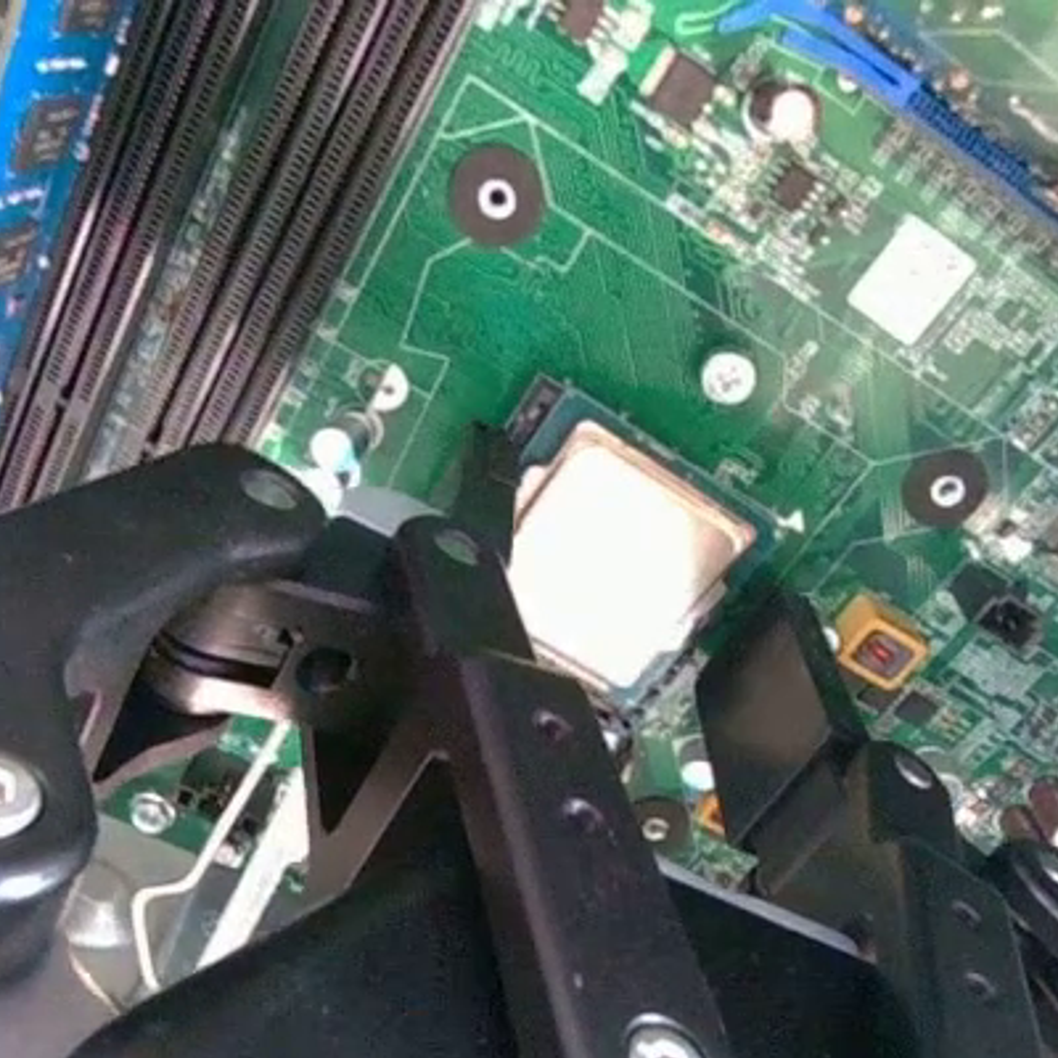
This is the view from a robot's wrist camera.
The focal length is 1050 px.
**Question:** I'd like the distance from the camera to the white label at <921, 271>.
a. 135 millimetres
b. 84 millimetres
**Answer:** a

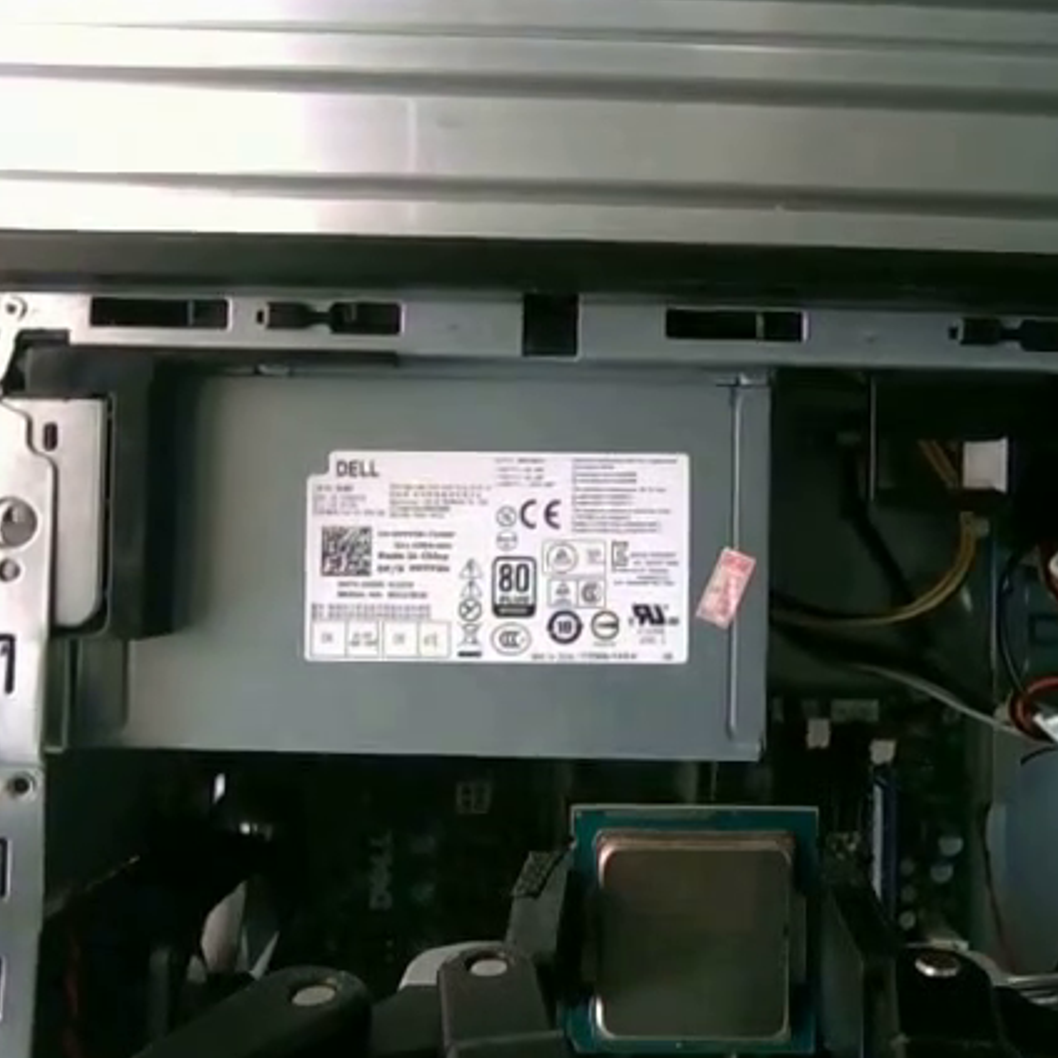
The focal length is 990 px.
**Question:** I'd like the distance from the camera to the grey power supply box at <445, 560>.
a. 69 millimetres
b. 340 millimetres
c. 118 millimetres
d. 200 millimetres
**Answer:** d

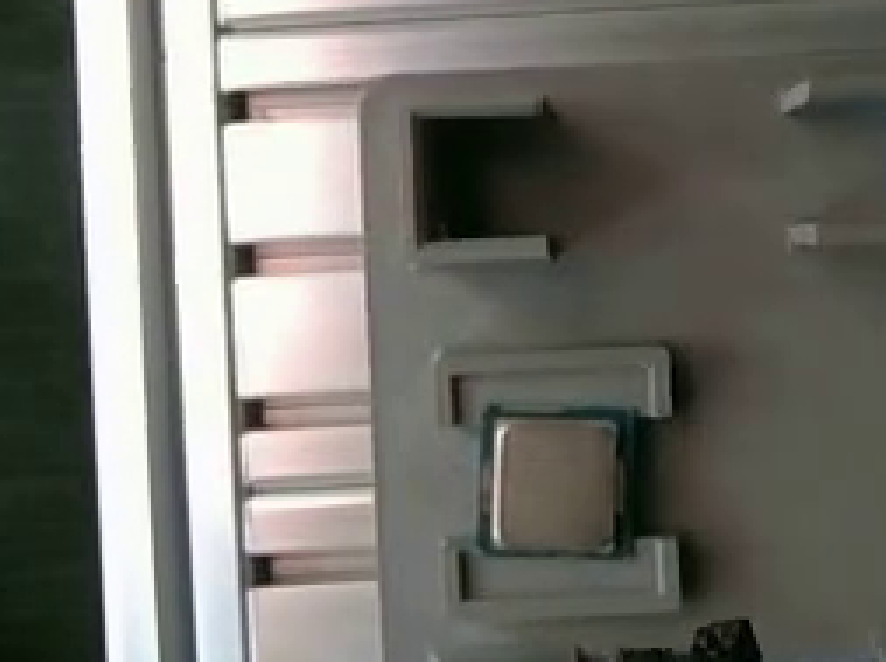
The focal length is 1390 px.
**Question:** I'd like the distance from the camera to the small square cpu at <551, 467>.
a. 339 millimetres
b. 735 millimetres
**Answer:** a

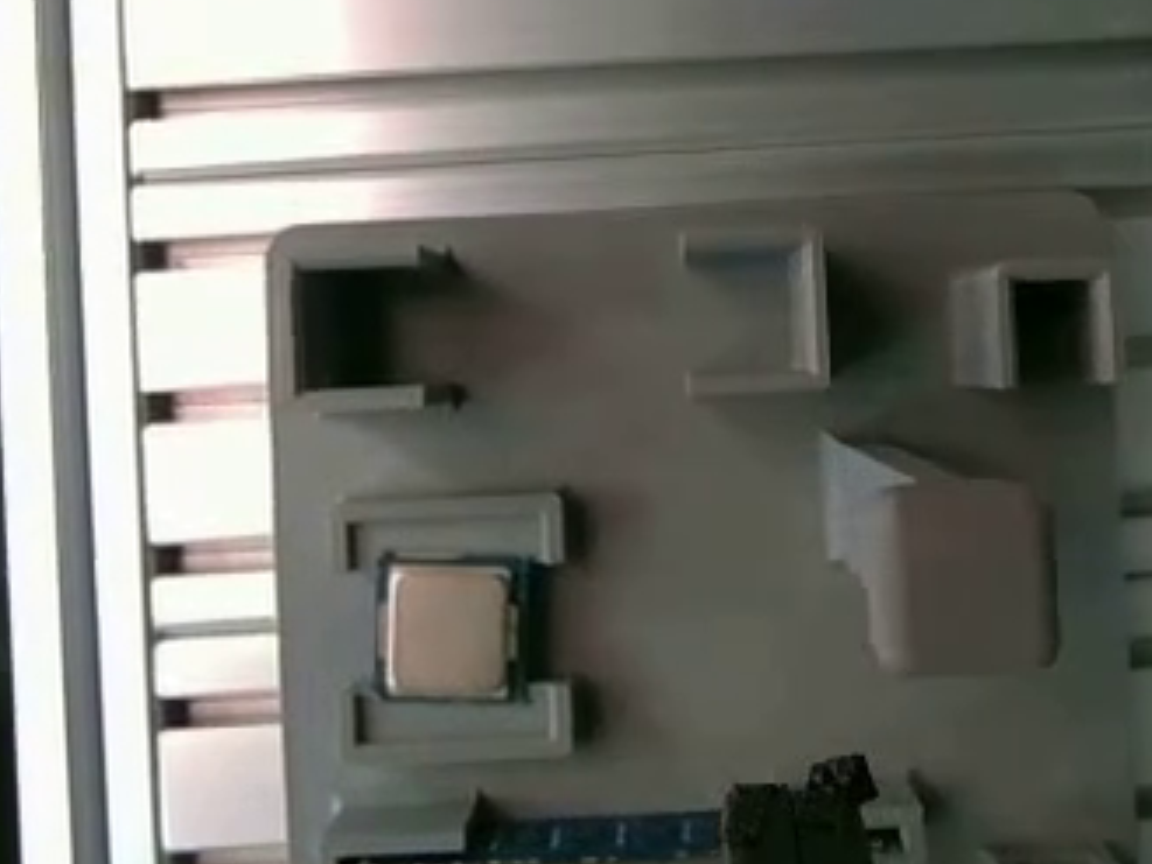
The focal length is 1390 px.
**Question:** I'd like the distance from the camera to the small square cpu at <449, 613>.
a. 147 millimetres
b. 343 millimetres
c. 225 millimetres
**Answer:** b

